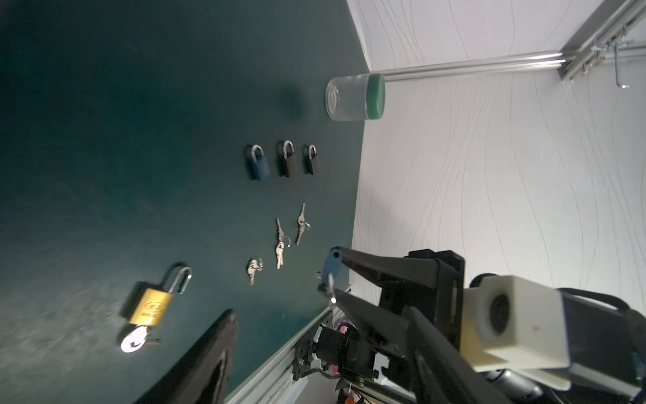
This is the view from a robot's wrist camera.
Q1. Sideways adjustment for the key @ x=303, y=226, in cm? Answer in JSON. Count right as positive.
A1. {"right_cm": -2.4}

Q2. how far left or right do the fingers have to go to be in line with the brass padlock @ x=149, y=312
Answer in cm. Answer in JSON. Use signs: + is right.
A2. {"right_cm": -13.4}

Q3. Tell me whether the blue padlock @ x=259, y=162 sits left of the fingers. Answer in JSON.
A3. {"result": true}

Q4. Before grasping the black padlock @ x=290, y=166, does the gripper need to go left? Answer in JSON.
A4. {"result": true}

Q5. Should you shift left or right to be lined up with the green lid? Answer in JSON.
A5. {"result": "right"}

